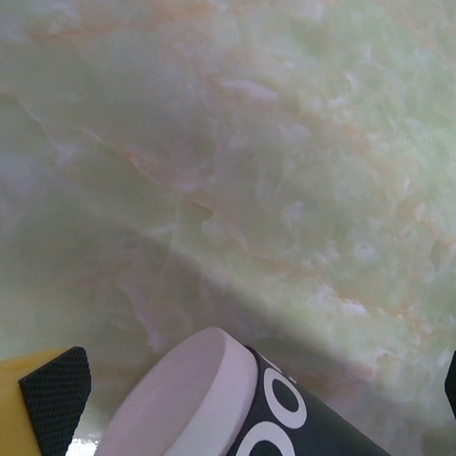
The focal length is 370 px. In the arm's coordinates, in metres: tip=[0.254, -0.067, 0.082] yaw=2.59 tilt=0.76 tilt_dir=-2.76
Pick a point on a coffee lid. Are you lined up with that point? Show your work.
Coffee lid: at (208, 385)
Where the gripper would land if lowered vertically: (184, 309)
Error right in the picture ≈ -0.010 m (measured in the arm's xy plane; from this camera angle, the point appears right of the landing spot)
Error up in the picture ≈ -0.013 m
Picture right, in the arm's axes = (cos(yaw), sin(yaw)) = (cos(2.59), sin(2.59)) = (-0.852, 0.524)
Picture up, in the arm's axes = (-sin(yaw), cos(yaw)) = (-0.524, -0.852)
Move = error right × picture right + error up × picture up = -0.010 × (-0.852, 0.524) + (-0.013) × (-0.524, -0.852) = (0.015, 0.006) m
Goal = tip + move = (0.254, -0.067) + (0.015, 0.006) = (0.269, -0.061) m
Length of the move = √(0.015² + 0.006²) = 0.016 m
Lined up (within 0.02 m)? 0.016 < 0.02, so yes
